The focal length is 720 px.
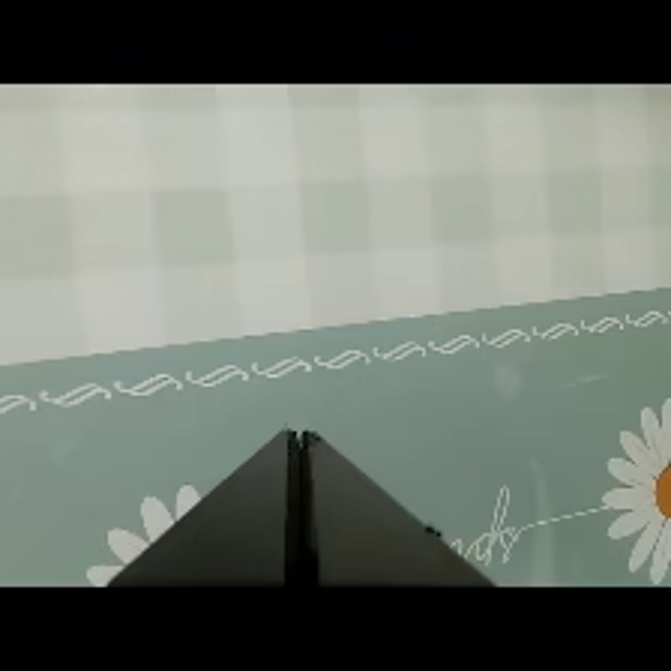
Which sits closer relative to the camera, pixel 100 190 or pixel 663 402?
pixel 100 190

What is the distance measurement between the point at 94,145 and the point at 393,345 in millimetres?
187

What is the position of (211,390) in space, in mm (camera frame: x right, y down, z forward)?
(-52, 22, 368)

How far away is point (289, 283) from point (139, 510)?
139 millimetres

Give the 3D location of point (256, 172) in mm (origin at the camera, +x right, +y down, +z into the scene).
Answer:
(-29, -91, 374)

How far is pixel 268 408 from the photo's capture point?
0.378m

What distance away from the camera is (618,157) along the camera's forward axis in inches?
17.71

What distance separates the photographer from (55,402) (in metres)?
0.344

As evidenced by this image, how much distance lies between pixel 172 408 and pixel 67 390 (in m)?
0.051

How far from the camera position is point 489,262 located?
42.1cm

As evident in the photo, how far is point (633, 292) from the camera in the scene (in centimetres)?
45.7

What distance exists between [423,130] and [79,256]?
0.200 meters

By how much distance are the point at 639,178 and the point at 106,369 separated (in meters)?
0.346

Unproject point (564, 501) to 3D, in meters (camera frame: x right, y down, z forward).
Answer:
(0.155, 0.095, 0.441)

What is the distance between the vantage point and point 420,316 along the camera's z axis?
1.336 feet

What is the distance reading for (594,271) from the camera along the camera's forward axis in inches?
17.56

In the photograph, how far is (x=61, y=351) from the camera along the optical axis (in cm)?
34.4

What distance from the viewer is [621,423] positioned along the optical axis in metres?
0.455

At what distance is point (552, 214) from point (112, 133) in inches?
10.16
